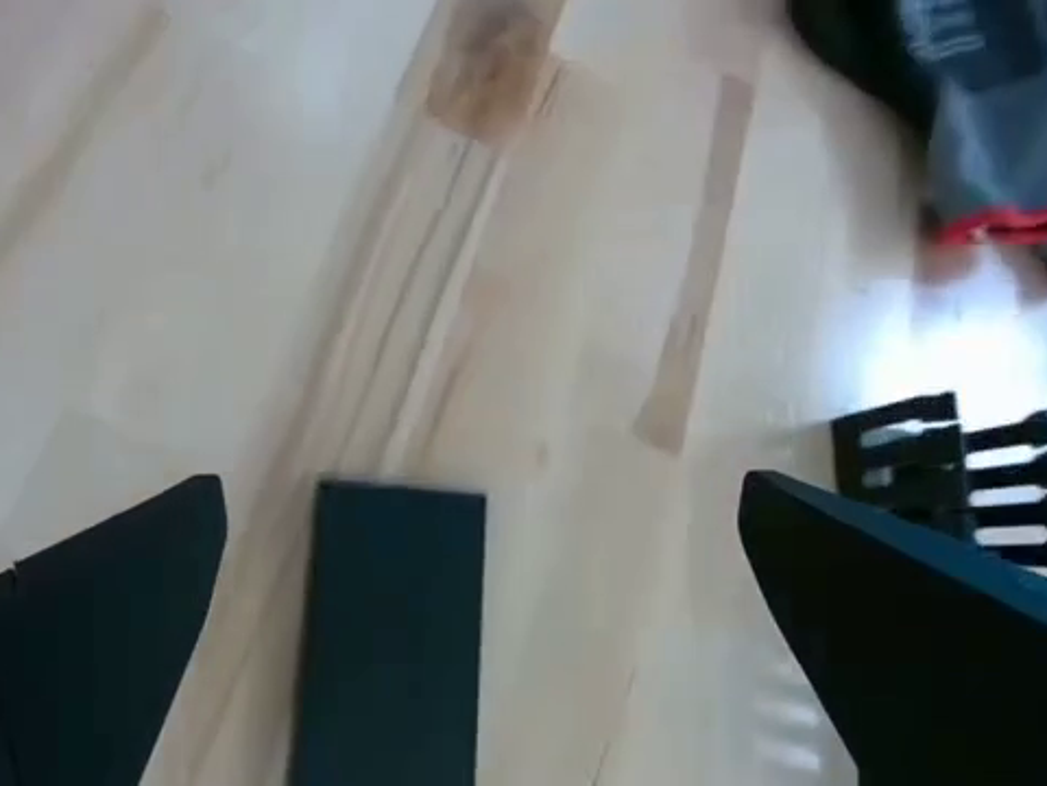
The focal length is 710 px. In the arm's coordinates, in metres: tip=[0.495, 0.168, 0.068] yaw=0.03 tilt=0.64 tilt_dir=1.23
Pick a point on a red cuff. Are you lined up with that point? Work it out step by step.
Red cuff: pixel (1035, 223)
Where the gripper would land if lowered straight down: (386, 533)
Error right in the picture ≈ 0.278 m
Error up in the picture ≈ 0.134 m
Picture right, in the arm's axes = (cos(yaw), sin(yaw)) = (cos(0.03), sin(0.03)) = (1.000, 0.030)
Picture up, in the arm's axes = (-sin(yaw), cos(yaw)) = (-0.030, 1.000)
Move = error right × picture right + error up × picture up = 0.278 × (1.000, 0.030) + 0.134 × (-0.030, 1.000) = (0.274, 0.142) m
Target = tip + move = (0.495, 0.168) + (0.274, 0.142) = (0.769, 0.310) m
Distance to move = √(0.274² + 0.142²) = 0.309 m
Lined up (within 0.02 m)? 0.309 ≥ 0.02, so no
